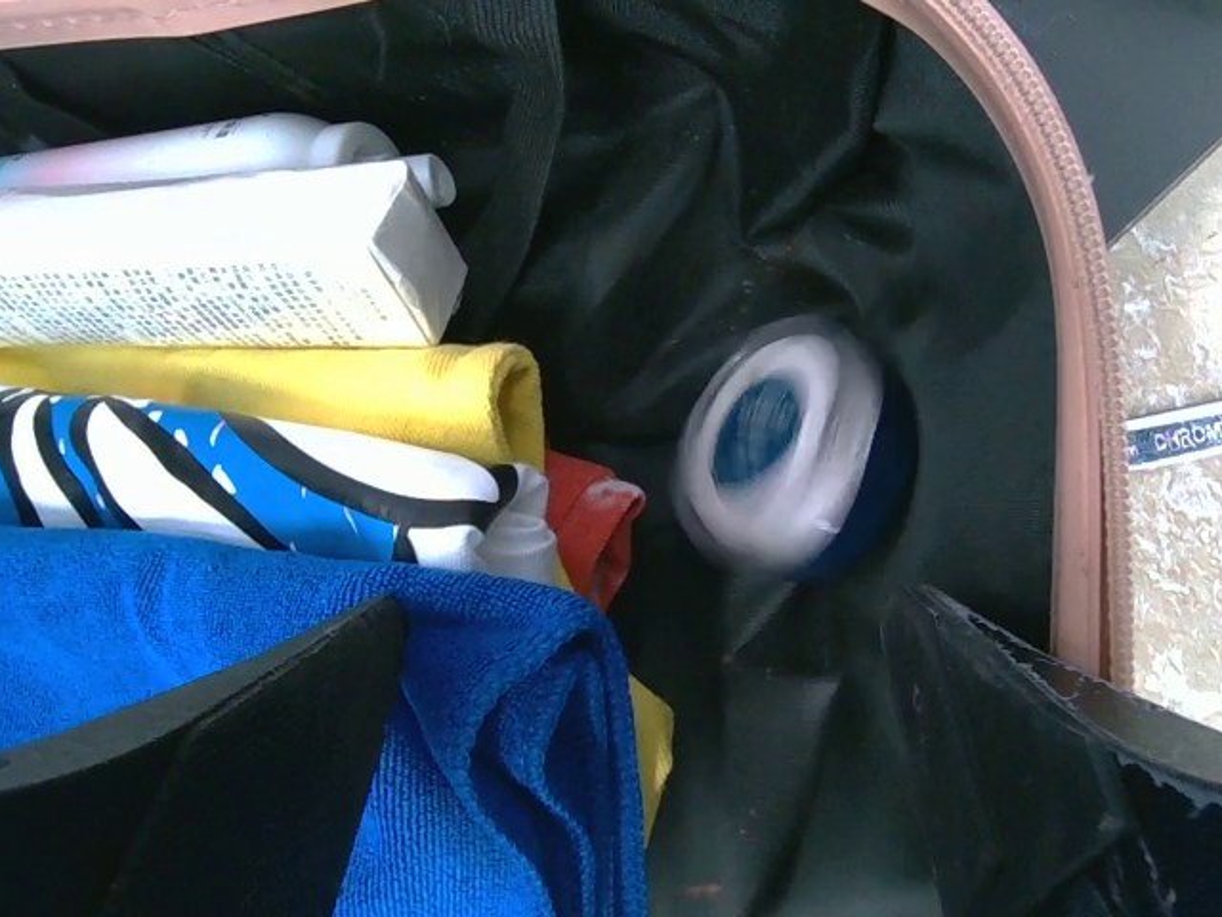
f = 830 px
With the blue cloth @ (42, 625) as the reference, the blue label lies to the right in the picture.
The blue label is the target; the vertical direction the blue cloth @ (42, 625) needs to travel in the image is up.
